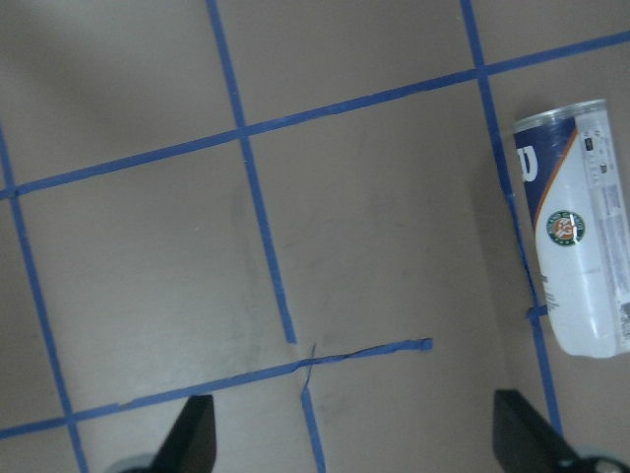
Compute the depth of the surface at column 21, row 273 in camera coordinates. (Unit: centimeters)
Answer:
46.5 cm.
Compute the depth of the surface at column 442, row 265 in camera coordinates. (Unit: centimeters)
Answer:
44.9 cm.
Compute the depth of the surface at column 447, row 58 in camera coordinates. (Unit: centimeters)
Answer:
43.7 cm.
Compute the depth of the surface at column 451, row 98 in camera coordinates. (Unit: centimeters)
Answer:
43.9 cm.
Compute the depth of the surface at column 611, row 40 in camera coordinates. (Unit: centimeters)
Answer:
43.0 cm.
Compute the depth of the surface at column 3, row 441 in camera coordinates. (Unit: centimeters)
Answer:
47.6 cm.
